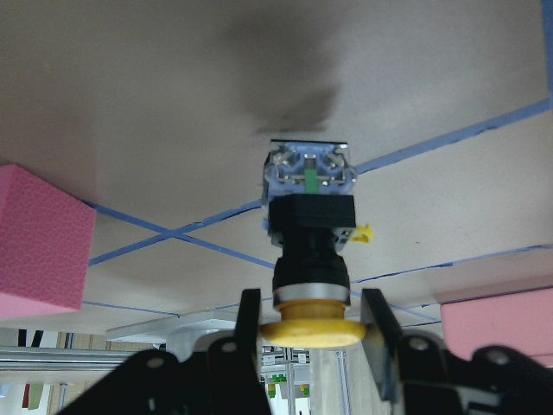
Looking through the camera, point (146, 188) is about nine inches away.
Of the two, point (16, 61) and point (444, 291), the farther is point (444, 291).
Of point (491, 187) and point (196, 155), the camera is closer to point (196, 155).
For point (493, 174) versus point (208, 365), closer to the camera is point (208, 365).
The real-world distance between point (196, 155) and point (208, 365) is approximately five inches.
